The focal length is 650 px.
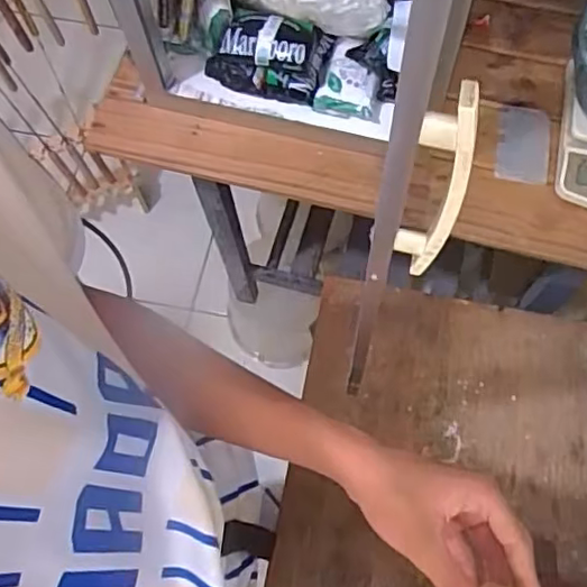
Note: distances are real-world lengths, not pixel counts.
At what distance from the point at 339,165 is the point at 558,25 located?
0.376m

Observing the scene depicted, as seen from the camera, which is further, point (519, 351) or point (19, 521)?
point (519, 351)

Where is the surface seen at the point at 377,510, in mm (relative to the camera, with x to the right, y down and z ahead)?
(59, 144, 466)

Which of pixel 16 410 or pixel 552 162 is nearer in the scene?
pixel 16 410

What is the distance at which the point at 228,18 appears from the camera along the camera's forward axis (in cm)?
71.4

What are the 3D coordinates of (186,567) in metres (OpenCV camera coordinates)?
(-0.064, 0.166, 0.437)

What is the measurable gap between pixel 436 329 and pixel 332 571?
28.1 centimetres

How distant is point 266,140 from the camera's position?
2.590ft

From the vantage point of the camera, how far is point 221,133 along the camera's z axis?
2.600ft

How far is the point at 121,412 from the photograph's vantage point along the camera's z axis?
0.391 m

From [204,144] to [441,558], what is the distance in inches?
20.81

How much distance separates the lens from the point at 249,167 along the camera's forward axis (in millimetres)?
774

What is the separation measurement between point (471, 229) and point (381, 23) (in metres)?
0.265

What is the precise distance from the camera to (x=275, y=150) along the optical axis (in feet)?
2.575

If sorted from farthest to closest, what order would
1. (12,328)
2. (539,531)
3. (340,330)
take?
(340,330) > (539,531) > (12,328)

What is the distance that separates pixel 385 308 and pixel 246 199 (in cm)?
68.0

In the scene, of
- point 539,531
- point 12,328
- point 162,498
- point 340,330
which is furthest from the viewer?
point 340,330

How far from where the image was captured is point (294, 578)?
2.340 ft

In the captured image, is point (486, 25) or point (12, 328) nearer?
point (12, 328)

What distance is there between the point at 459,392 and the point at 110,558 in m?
0.485

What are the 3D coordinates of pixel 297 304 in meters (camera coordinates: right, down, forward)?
(0.011, 0.018, 1.322)

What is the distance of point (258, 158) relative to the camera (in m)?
0.780

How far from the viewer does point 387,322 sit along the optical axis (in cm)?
79.3
